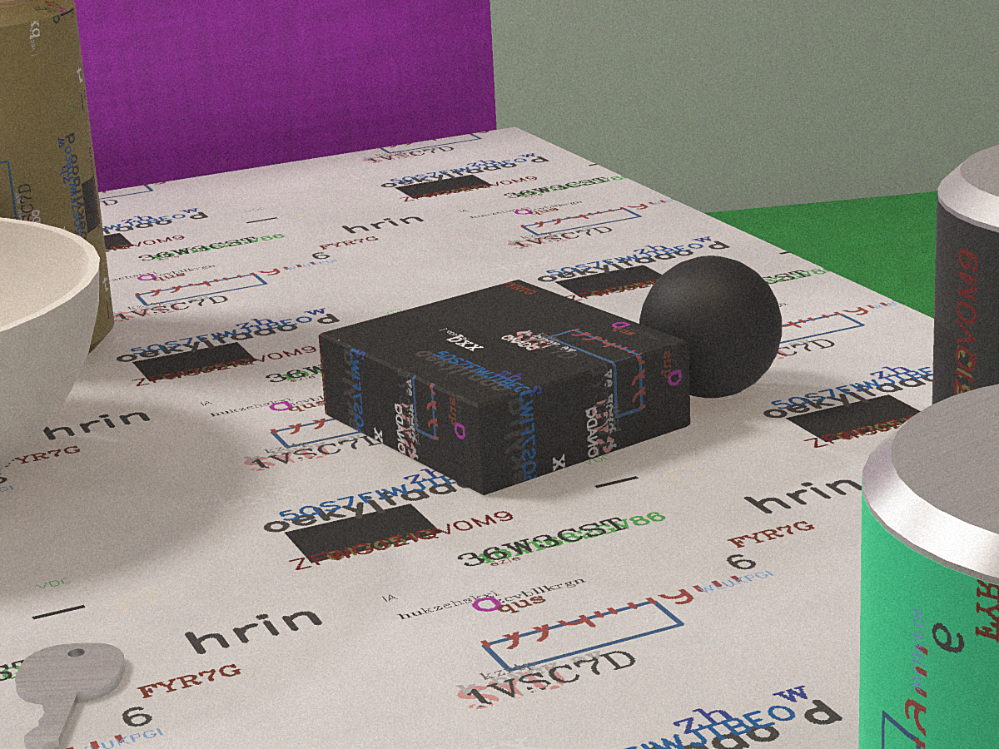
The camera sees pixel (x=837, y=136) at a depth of 409.0 cm.
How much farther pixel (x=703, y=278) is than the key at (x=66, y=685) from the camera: 13.5 cm.
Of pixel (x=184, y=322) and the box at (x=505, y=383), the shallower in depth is the box at (x=505, y=383).
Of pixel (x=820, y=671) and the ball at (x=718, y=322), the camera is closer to pixel (x=820, y=671).
